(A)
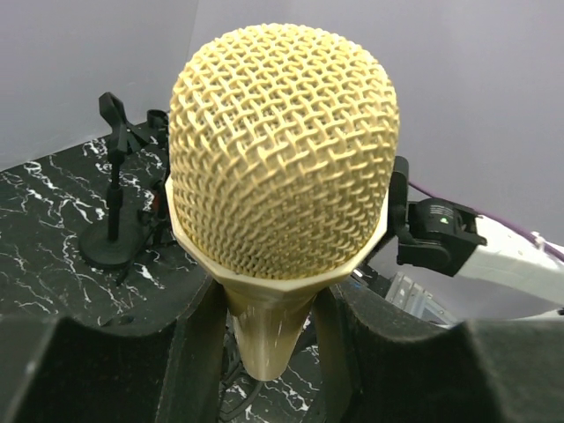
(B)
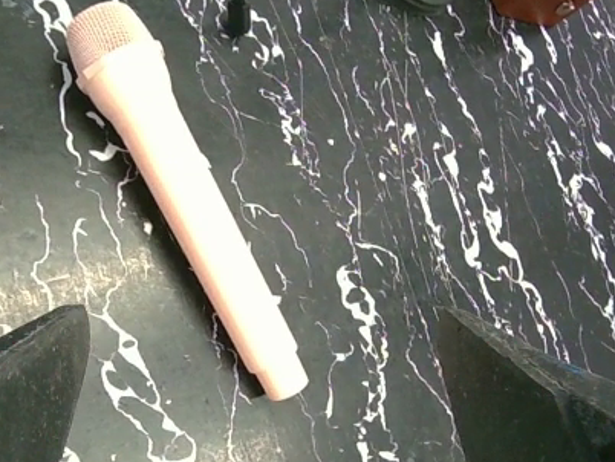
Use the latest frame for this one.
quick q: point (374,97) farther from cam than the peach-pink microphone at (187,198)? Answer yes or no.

yes

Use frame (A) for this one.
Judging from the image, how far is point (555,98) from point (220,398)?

around 26.4in

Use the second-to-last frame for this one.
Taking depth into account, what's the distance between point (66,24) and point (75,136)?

around 9.4in

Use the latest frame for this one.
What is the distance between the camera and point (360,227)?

around 16.7in

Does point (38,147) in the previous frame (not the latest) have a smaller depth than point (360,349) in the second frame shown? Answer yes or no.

no

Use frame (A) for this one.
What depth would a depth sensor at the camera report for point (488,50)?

around 21.3in

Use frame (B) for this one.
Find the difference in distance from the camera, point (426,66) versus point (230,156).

around 5.4in

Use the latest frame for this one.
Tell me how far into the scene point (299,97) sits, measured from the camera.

around 16.7in

